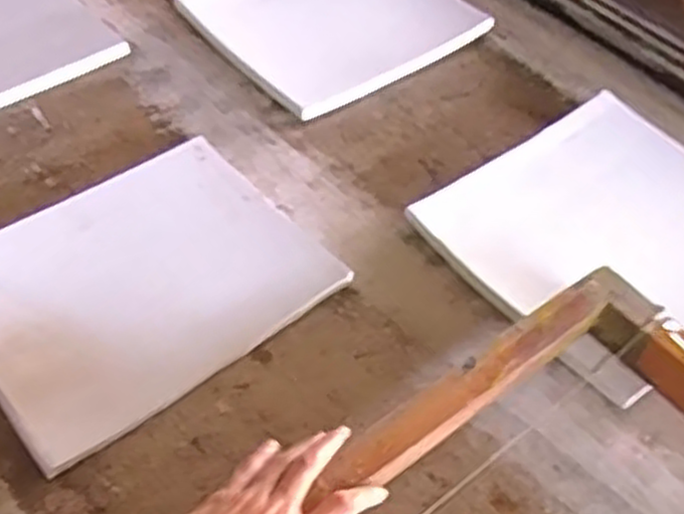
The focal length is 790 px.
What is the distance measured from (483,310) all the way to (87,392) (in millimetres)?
322

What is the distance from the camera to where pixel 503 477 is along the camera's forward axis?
0.552 meters

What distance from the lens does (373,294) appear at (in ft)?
2.118

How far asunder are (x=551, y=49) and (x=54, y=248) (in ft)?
1.918

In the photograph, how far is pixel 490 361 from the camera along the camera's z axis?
0.553 meters

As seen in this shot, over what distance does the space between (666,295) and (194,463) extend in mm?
412

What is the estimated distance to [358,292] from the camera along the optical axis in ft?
2.110

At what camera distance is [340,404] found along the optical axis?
57.8 centimetres

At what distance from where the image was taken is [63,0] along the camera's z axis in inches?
33.62

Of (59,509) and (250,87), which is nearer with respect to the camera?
(59,509)

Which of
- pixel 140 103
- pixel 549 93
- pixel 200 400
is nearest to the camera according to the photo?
pixel 200 400

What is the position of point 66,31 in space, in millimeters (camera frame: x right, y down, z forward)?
(-288, -236, 819)

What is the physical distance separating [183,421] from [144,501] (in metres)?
0.061

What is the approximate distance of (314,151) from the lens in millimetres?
749

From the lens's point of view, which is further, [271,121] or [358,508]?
[271,121]

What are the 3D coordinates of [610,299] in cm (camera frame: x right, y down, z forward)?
(19.5, 3.2, 60.5)

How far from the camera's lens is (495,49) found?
0.884m

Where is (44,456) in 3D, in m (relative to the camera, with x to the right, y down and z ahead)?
(-0.195, 0.131, 0.498)

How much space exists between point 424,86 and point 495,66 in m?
0.086

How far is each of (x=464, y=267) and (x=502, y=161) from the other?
11.8cm

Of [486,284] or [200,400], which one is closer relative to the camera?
[200,400]

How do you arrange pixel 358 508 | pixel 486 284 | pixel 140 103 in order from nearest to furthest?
1. pixel 358 508
2. pixel 486 284
3. pixel 140 103

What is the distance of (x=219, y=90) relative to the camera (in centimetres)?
77.8
